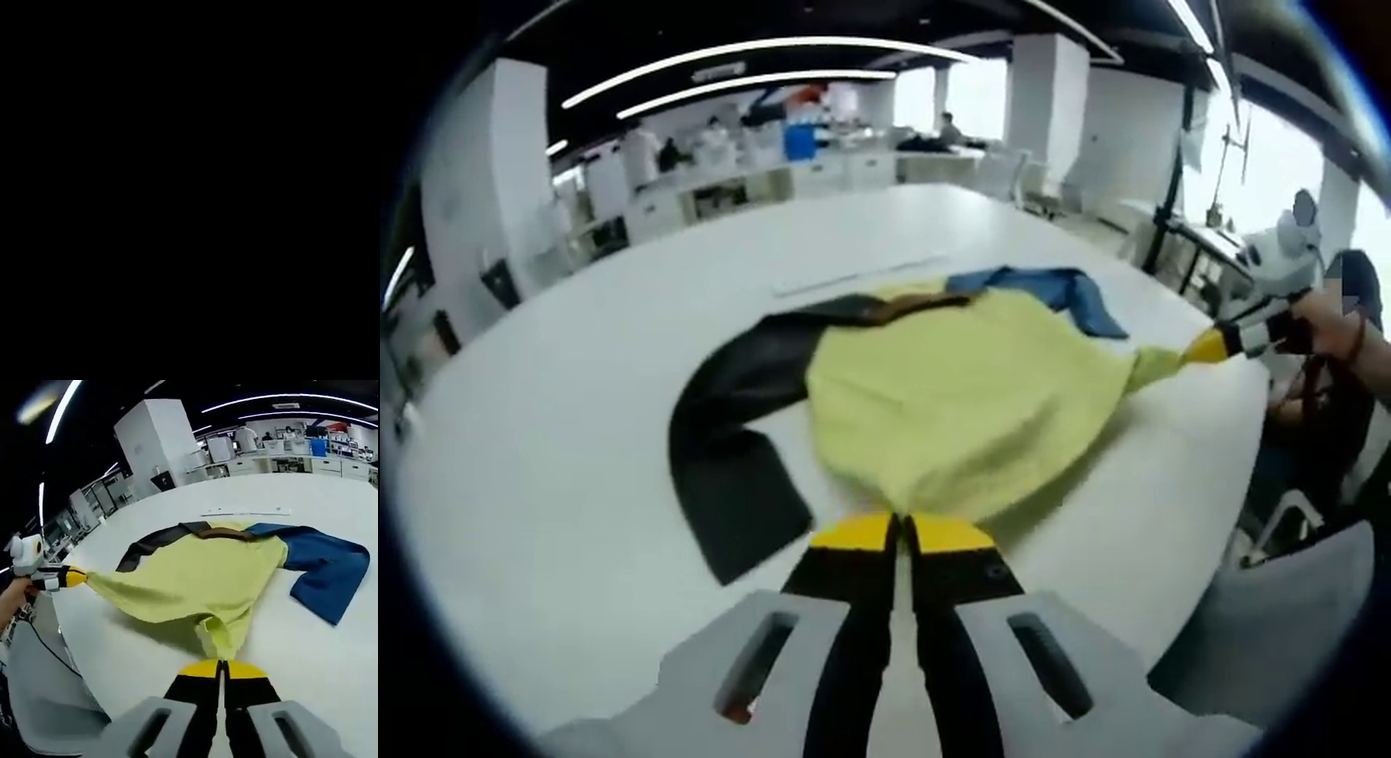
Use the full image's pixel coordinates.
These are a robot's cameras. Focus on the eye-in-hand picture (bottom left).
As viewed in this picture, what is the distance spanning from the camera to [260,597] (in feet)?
0.74

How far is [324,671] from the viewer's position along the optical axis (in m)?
0.11

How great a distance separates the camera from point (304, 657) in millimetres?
136

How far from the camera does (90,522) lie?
5416mm

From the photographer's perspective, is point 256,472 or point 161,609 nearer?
point 161,609

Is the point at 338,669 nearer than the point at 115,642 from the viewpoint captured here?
Yes

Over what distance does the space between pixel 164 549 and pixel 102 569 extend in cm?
30.0

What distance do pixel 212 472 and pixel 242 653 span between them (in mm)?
3815

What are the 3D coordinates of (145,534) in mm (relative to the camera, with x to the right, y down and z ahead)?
(-175, -135, 632)

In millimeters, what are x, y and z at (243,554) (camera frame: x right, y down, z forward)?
(103, -29, 302)

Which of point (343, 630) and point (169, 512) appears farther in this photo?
point (169, 512)

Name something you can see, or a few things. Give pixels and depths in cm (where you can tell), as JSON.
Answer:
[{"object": "white table", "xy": [369, 640]}, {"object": "white strip", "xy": [247, 512], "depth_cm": 44.9}]

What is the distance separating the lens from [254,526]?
346 mm

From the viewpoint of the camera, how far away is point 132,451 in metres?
2.54

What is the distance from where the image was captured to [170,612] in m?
0.24

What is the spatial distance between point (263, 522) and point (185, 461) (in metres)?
2.93

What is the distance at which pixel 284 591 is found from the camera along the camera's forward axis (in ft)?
0.70

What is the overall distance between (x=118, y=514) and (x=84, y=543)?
0.46m
